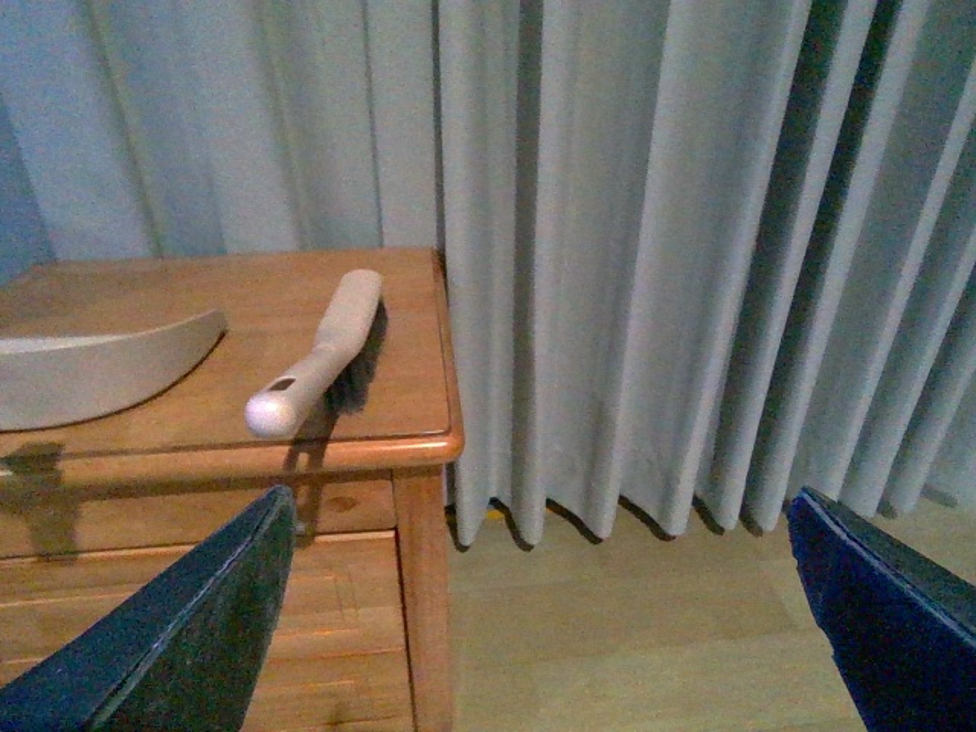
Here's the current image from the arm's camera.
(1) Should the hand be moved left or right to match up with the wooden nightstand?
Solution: left
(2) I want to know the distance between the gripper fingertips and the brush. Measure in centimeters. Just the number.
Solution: 25.2
